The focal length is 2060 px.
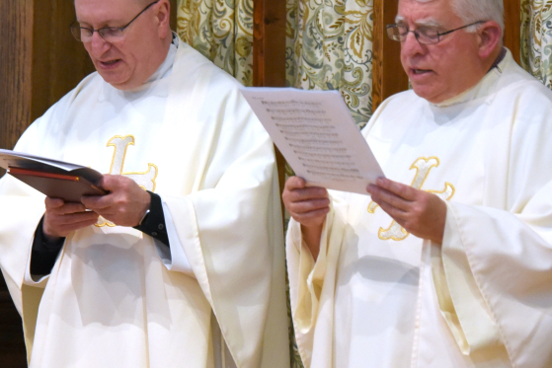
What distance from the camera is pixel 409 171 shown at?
566cm

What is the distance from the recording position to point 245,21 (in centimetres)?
851

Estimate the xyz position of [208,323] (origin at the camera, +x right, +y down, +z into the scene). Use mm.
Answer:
(-199, 412, 6088)

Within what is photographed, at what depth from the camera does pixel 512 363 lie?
498 centimetres

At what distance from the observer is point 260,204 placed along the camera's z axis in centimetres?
614

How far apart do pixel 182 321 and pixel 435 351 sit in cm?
111

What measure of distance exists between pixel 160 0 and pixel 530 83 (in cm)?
151

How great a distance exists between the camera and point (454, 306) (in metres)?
5.04

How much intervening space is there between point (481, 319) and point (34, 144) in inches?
88.7

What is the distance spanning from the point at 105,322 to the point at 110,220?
45 cm

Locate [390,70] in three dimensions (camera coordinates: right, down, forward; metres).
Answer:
(0.44, -0.43, 7.83)

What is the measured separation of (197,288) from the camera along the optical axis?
6089 mm

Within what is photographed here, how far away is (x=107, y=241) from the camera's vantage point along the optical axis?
6178 millimetres

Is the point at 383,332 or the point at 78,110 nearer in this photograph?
the point at 383,332

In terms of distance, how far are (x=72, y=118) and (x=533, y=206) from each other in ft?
7.15

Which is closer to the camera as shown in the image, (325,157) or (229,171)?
(325,157)

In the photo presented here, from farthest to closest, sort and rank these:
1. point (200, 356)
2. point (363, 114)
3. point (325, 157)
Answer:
point (363, 114) → point (200, 356) → point (325, 157)

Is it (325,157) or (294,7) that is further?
(294,7)

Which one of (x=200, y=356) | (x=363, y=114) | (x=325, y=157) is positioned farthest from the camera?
(x=363, y=114)

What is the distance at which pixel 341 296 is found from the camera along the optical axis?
18.6ft

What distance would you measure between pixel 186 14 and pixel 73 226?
298cm

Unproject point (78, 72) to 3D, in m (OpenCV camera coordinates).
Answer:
(-0.73, -0.42, 7.63)

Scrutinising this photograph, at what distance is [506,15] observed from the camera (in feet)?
24.4
